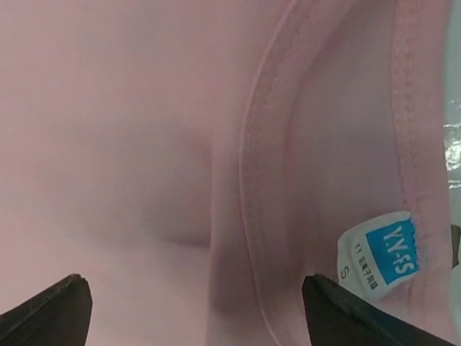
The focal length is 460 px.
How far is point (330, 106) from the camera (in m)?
0.13
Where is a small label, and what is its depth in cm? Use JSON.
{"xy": [379, 257], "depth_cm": 14.1}
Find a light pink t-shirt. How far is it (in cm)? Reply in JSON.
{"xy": [164, 121], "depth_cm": 14.8}
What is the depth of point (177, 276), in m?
0.17
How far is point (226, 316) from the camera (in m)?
0.18
